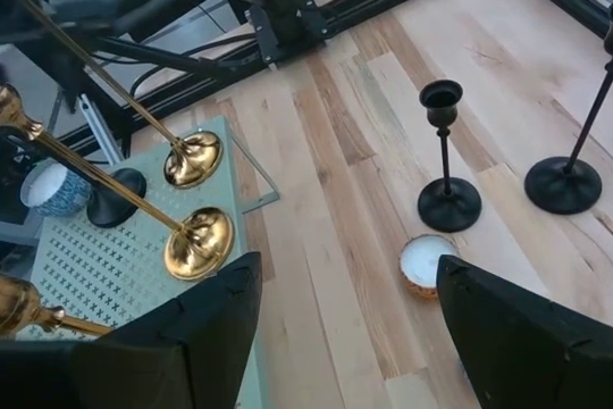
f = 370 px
I need the distance between the fingertips and the small bowl located at 55,189. Use a full sentence. Distance from the claw tips to the small bowl located at 55,189 is estimated at 0.38 meters.
Please estimate the fingertips' distance from the black candle stick holder located at 563,185. Use a full sentence. The black candle stick holder located at 563,185 lies roughly 0.36 meters from the fingertips.
